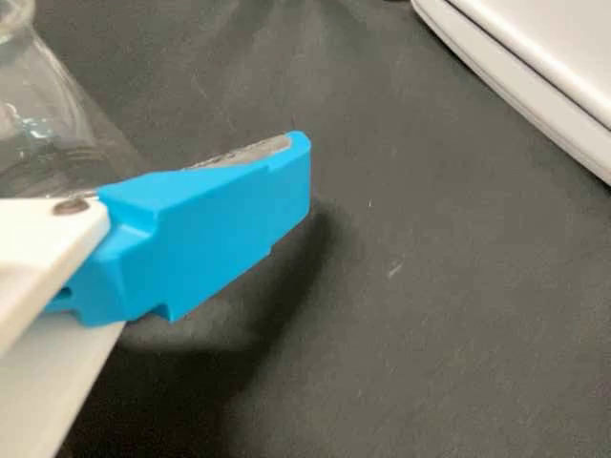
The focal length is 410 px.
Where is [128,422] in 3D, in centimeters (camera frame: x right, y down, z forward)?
(-6.2, 6.9, 15.0)

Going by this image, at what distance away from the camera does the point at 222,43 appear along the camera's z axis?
29.7cm

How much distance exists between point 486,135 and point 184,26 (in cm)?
22.4

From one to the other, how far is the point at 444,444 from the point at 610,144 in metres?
0.180

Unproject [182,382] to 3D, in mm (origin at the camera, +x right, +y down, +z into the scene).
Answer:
(-45, 58, 160)

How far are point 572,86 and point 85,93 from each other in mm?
283

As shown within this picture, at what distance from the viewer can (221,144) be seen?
238mm

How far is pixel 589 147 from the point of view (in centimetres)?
23.3

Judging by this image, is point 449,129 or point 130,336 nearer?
point 130,336

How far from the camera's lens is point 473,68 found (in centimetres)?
29.5

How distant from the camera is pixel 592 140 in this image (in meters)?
0.231

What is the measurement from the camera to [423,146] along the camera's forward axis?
248 mm

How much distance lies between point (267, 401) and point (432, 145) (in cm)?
17.3

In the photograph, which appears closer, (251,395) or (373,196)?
(251,395)

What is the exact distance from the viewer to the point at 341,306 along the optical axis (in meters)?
0.183

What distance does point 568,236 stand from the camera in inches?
8.46

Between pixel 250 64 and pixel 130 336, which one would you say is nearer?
pixel 130 336
